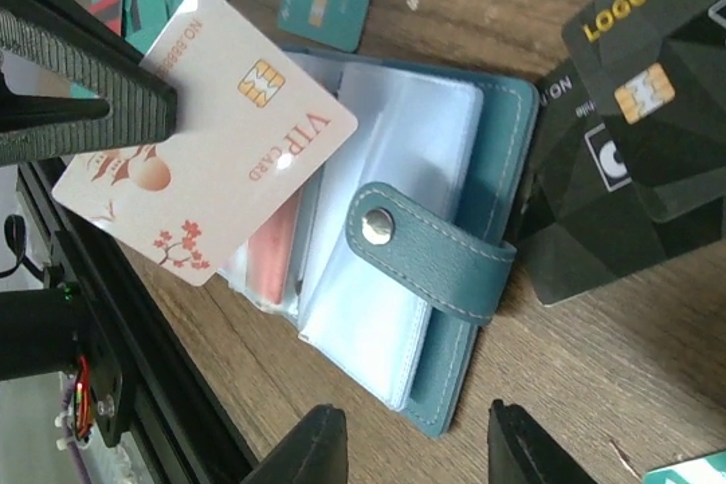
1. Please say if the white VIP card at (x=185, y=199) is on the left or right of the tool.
Going by the photo, left.
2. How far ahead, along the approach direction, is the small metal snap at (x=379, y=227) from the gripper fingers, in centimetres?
About 5.4 cm, forward only.
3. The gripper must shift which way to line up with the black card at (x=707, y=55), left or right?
It's right for the black card at (x=707, y=55).
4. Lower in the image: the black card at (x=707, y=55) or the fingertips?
The fingertips are lower in the image.
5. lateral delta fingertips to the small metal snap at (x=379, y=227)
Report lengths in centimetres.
My estimate is 1.0 cm left.
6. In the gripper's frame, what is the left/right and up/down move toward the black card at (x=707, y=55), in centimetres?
It's 5.9 cm right and 6.2 cm up.
